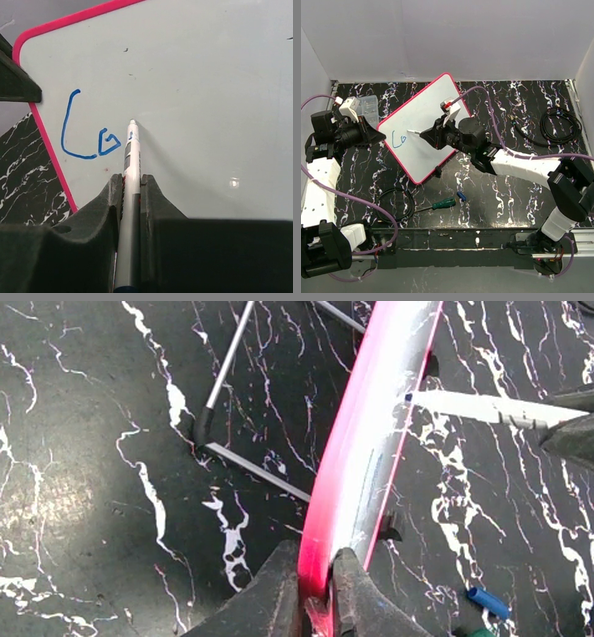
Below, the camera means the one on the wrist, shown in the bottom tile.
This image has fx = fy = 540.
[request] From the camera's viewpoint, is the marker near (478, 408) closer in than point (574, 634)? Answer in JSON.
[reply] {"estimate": true}
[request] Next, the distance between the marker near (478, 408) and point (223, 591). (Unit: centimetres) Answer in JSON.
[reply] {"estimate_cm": 20.9}
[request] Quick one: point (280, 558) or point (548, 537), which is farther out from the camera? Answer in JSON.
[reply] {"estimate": "point (548, 537)"}
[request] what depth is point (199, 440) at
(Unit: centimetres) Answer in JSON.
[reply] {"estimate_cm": 35.4}
